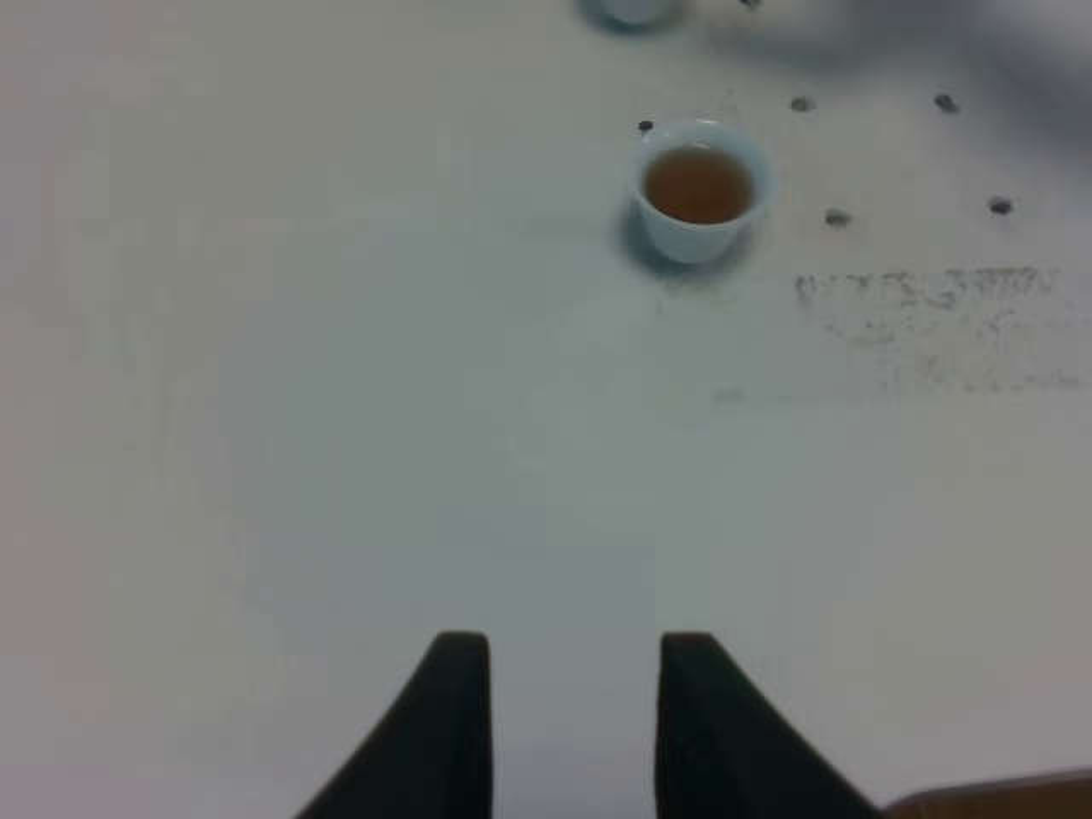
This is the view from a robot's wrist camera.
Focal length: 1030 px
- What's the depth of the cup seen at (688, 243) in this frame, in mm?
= 406
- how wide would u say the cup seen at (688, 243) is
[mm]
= 54
